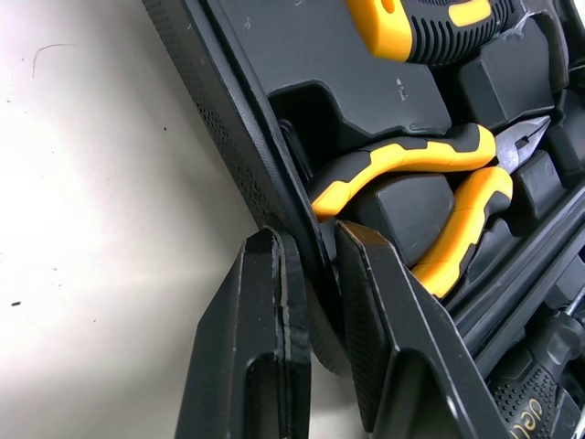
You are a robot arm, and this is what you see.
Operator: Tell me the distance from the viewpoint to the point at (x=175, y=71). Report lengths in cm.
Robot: 10.9 cm
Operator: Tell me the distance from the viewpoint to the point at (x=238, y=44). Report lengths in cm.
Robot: 8.3 cm
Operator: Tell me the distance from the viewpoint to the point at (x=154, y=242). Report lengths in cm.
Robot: 9.8 cm
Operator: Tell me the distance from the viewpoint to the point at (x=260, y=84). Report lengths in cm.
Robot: 8.3 cm
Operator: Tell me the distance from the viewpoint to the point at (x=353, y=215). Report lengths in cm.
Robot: 10.9 cm
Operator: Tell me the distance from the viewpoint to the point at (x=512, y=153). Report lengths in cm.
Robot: 14.3 cm
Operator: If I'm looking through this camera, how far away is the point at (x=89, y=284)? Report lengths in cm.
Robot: 8.9 cm
